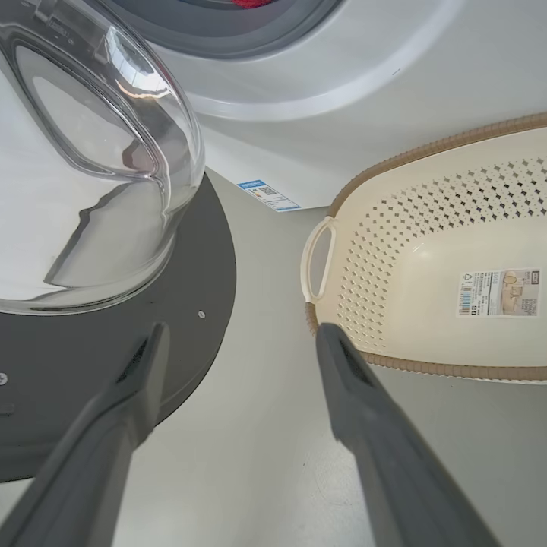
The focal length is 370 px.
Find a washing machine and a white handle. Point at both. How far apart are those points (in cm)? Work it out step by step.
Washing machine: pixel (330, 82), depth ≈ 38.7 cm
White handle: pixel (326, 222), depth ≈ 46.2 cm
Gap across the image ≈ 13.8 cm
Depth gap = 46.2 - 38.7 = 7.5 cm
Total distance = √(gap across the image² + depth gap²) = √(13.8² + 7.5²) = 15.7 cm
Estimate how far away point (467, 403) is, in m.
0.403
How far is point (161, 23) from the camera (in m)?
0.405
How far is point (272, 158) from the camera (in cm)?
55.4
